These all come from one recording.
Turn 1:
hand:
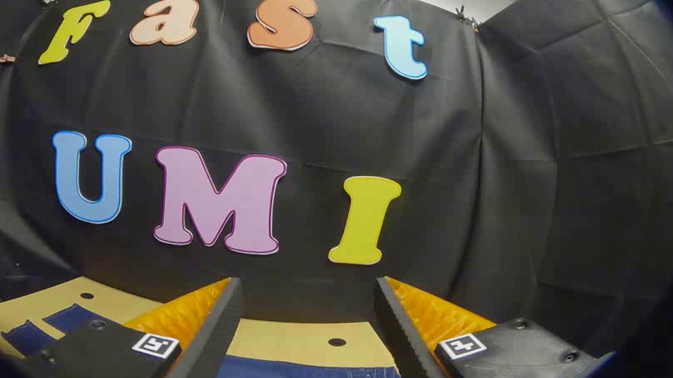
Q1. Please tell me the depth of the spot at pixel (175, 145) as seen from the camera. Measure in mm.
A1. ~526 millimeters

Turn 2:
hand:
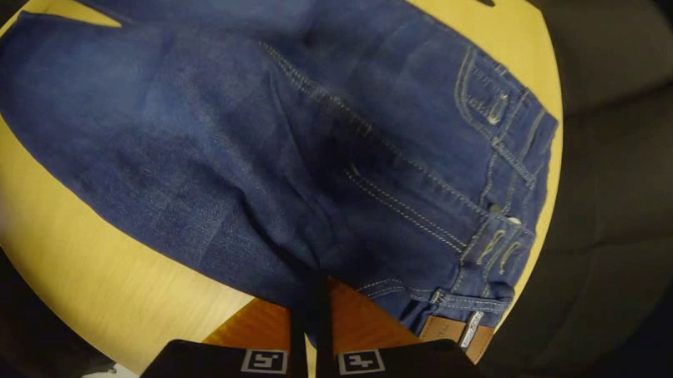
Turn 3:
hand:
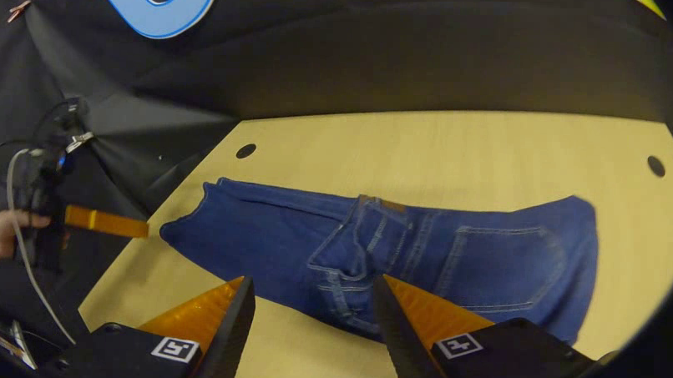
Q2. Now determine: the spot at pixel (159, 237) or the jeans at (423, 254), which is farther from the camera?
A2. The spot at pixel (159, 237)

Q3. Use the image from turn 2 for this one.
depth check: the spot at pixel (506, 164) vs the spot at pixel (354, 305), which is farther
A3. The spot at pixel (506, 164)

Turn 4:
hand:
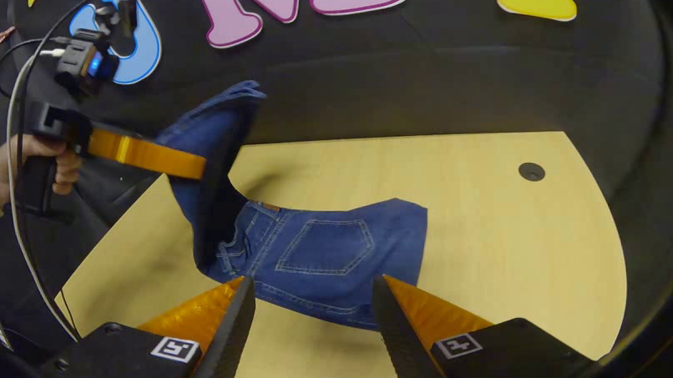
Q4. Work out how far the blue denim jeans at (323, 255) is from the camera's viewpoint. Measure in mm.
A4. ~353 millimeters

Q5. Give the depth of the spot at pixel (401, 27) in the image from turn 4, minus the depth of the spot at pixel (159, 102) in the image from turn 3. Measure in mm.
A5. -280 millimeters

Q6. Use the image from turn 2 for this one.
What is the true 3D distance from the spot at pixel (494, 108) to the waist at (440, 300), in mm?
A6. ~161 millimeters

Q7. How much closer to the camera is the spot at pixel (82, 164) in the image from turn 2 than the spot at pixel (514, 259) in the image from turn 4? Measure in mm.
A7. 182 millimeters

